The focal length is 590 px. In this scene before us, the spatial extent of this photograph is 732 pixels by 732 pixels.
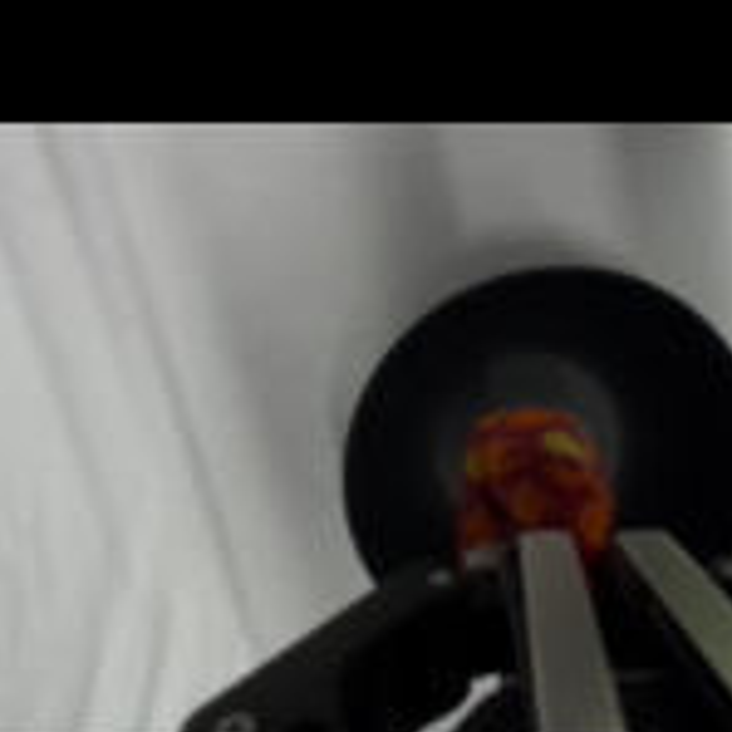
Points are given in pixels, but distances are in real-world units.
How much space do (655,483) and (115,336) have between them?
0.273 metres

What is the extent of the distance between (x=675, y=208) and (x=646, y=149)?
0.031 meters

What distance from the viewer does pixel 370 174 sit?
290 millimetres

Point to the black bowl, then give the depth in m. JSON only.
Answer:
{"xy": [405, 434], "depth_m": 0.279}

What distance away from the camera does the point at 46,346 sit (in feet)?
1.011

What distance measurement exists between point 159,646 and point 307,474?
0.418 ft

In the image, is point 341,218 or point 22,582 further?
point 22,582

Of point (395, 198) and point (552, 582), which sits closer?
point (552, 582)

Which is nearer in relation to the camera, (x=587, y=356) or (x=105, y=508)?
(x=587, y=356)

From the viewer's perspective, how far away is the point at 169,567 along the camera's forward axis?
315 mm

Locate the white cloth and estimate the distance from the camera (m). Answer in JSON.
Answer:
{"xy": [100, 424], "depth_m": 0.310}

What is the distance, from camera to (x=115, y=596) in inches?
12.54

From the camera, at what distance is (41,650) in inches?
12.75

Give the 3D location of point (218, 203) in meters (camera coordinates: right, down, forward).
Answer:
(-0.067, -0.074, 0.296)

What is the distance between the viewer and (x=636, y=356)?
26.5 cm

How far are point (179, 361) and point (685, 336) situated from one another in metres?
0.233

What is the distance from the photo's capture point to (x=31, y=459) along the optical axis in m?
0.314

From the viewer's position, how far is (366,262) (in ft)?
0.964

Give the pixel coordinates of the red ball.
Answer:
[533,474]

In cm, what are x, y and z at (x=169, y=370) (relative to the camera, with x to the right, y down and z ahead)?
(-9.5, 0.3, 30.5)
